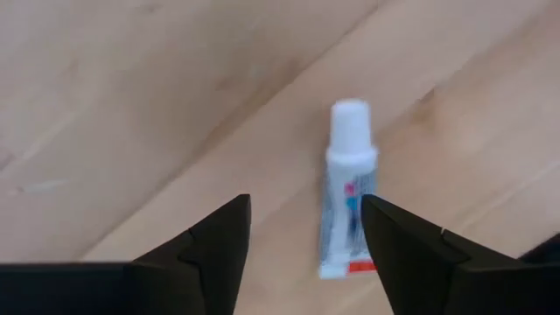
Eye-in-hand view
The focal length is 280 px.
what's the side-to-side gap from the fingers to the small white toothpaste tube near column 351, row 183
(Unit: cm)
From here, 2.1 centimeters to the right.
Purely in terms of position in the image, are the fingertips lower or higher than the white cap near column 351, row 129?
In the image, the fingertips appear lower than the white cap near column 351, row 129.
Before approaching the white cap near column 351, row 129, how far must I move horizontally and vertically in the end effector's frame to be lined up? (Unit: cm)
It's 1.8 centimeters to the right and 2.7 centimeters up in the gripper's frame.
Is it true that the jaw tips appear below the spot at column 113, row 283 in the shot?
No.
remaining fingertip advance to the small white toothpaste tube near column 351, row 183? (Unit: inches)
I'd say 0.8 inches.
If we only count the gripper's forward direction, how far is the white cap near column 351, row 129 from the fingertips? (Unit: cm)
Around 1.8 centimeters to go.
